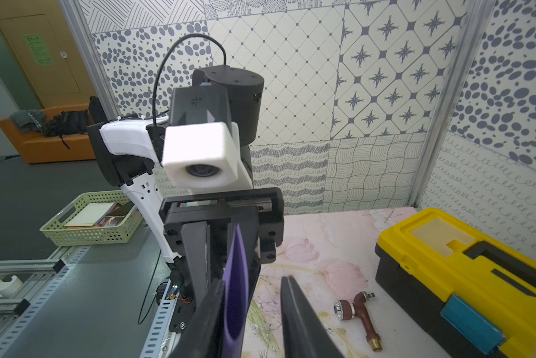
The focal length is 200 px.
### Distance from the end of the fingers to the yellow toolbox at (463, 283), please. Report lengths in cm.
44.9 centimetres

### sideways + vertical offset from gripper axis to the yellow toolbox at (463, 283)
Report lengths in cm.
35.5 centimetres right and 21.9 centimetres down

